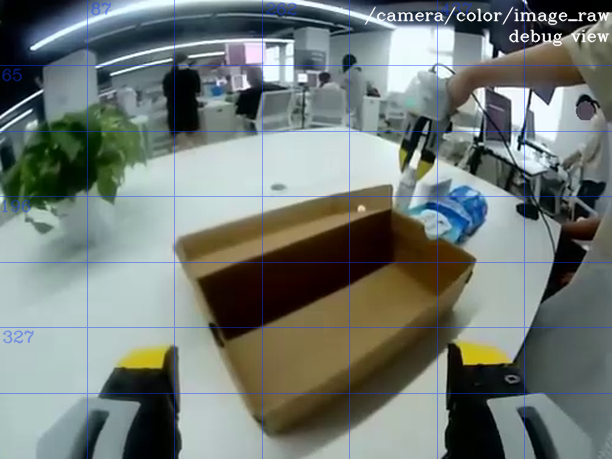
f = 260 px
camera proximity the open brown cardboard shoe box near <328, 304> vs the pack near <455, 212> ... The open brown cardboard shoe box
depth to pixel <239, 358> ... 25.2 centimeters
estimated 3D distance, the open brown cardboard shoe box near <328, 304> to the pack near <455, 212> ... 34.2 centimeters
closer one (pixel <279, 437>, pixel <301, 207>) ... Pixel <279, 437>
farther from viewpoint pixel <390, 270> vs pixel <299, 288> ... Pixel <390, 270>
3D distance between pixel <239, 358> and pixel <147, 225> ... 39.3 centimeters
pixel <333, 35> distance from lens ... 521.6 centimeters
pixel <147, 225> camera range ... 48.4 centimeters
